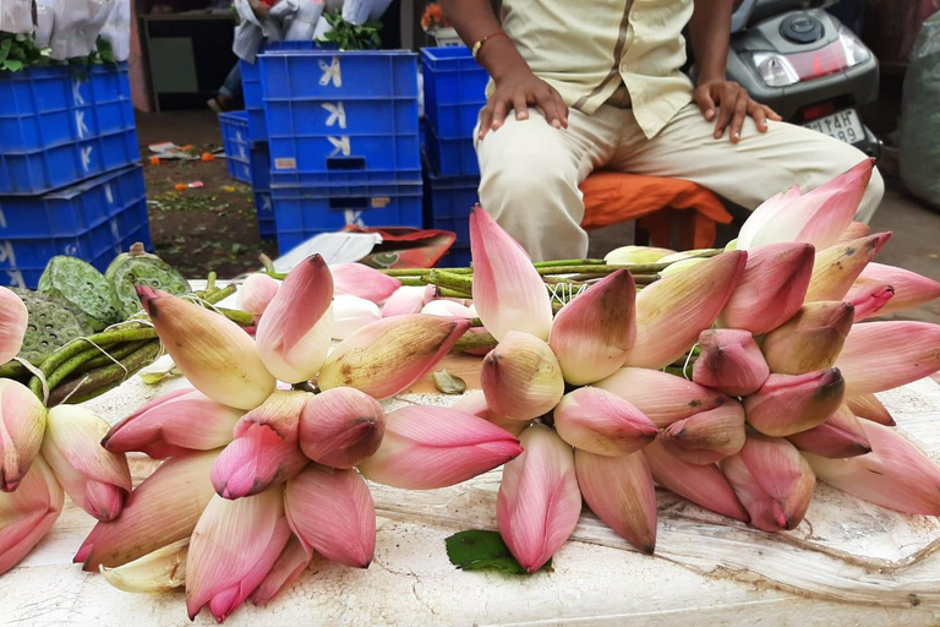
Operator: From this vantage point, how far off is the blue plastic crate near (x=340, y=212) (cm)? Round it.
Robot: 229 cm
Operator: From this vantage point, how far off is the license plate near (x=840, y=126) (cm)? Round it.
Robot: 234 cm
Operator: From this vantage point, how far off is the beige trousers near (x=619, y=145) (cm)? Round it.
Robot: 188 cm
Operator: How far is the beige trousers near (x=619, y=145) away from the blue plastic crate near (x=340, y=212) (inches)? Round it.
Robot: 28 in
